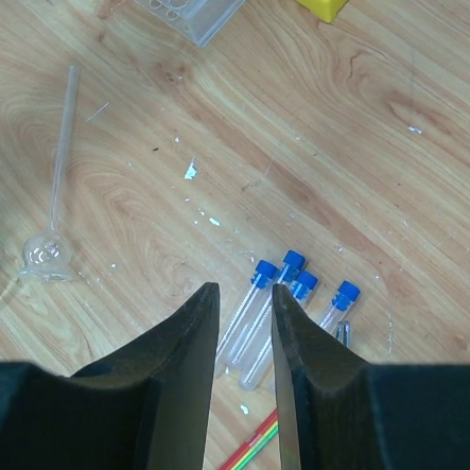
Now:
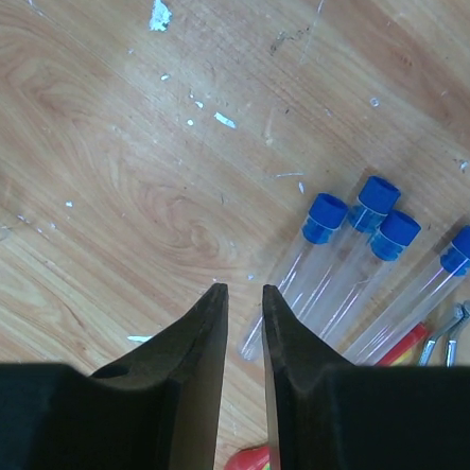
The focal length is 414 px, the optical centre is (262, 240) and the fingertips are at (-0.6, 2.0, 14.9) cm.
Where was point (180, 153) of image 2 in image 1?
[187, 237]
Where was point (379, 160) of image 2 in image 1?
[295, 245]
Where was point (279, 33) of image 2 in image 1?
[246, 182]
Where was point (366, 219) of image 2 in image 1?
[288, 272]
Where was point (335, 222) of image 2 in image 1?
[270, 274]
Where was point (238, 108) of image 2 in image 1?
[222, 215]
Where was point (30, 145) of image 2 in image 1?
[102, 231]
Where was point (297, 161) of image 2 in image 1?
[251, 244]
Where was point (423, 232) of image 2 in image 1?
[322, 288]
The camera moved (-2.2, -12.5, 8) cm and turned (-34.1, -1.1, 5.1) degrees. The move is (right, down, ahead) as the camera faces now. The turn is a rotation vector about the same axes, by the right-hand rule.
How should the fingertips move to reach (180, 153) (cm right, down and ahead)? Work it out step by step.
Same point in image 1: (187, 237)
Lens distortion: small
Without the rotation = (187, 237) rotated by (34.1, 1.1, -5.1) degrees = (168, -35)
Shift in y = -35 - 153 = -188 px
Pixels from centre = -35 - 240 = -275 px
Depth = (focal length · move down - pixels from centre · move ahead) / shift = (414 · (-12.5) - (-275) · 8) / (-188) = (-5175 - (-2200)) / (-188) = -2975 / (-188) = 15.8 cm
Right of the camera = (x - centre x) · depth / focal length = (180 - 262) · 15.8 / 414 = -3.1 cm
Down from the camera = (y - centre y) · depth / focal length = (153 - 240) · 15.8 / 414 = -3.3 cm
Offset = (right, down, depth) - fingertips = (-3.1, -3.3, 15.8) - (-0.6, 2.0, 14.9) = (-2.5, -5.3, 0.9) cm
Would closing now pinch that exact spot? no
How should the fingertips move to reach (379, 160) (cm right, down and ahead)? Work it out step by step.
Same point in image 1: (295, 245)
Lens distortion: small
Without the rotation = (295, 245) rotated by (34.1, 1.1, -5.1) degrees = (298, -37)
Shift in y = -37 - 160 = -197 px
Pixels from centre = -37 - 240 = -277 px
Depth = (focal length · move down - pixels from centre · move ahead) / shift = (414 · (-12.5) - (-277) · 8) / (-197) = (-5175 - (-2216)) / (-197) = -2959 / (-197) = 15.0 cm
Right of the camera = (x - centre x) · depth / focal length = (379 - 262) · 15.0 / 414 = 4.2 cm
Down from the camera = (y - centre y) · depth / focal length = (160 - 240) · 15.0 / 414 = -2.9 cm
Offset = (right, down, depth) - fingertips = (4.2, -2.9, 15.0) - (-0.6, 2.0, 14.9) = (4.8, -4.9, 0.1) cm
Would closing now pinch that exact spot? no
